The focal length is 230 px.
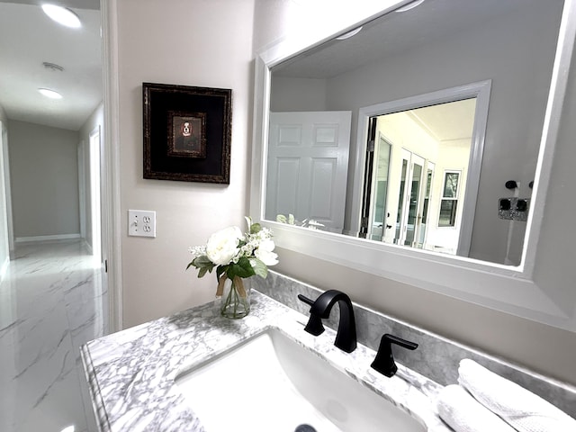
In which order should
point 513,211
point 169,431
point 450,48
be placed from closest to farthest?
point 169,431 → point 513,211 → point 450,48

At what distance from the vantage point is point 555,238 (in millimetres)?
414

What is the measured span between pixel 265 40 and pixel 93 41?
1922 mm

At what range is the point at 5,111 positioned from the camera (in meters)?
3.78

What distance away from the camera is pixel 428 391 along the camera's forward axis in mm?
504

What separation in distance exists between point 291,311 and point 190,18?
1222mm

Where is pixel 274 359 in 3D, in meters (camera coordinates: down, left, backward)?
(0.45, 0.04, -0.72)

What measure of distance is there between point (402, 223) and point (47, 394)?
2.17 metres

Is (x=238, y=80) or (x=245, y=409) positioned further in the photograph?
(x=238, y=80)

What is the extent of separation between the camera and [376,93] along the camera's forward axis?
710mm

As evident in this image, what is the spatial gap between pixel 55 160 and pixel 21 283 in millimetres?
3124

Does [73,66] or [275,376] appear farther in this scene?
[73,66]

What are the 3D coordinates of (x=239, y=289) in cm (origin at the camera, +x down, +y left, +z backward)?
(23, 15, -73)

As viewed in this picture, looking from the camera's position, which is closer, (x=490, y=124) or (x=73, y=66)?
(x=490, y=124)

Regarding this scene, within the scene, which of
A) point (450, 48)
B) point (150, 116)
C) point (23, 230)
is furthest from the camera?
point (23, 230)

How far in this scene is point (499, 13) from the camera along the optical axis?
49cm

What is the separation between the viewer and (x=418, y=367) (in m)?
0.56

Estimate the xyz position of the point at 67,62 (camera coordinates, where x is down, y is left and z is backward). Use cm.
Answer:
(-148, 214, -222)

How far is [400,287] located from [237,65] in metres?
1.05

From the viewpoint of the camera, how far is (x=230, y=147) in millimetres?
1004

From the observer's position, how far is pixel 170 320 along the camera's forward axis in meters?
0.73

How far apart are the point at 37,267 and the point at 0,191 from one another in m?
1.13

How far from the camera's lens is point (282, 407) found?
0.62 m
